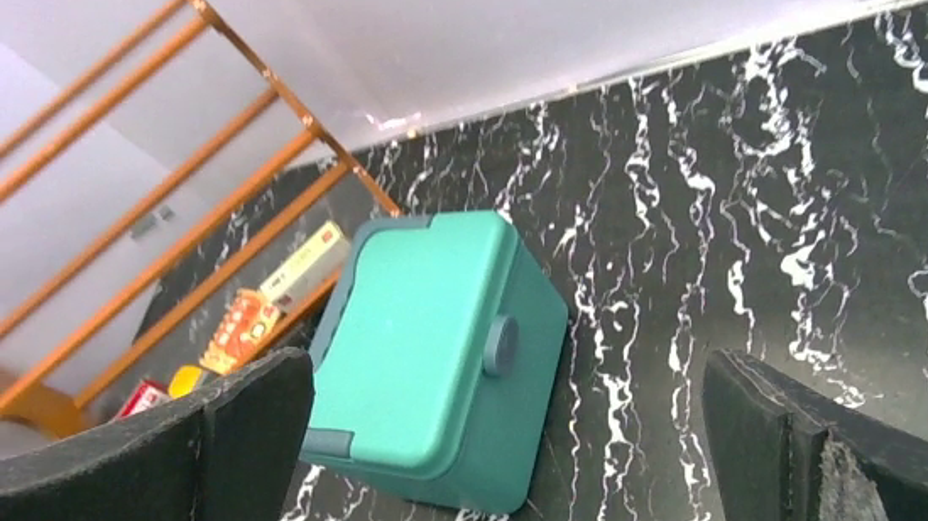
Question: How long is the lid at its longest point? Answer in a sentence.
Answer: Based on the photo, the length of the lid is estimated at 204 mm.

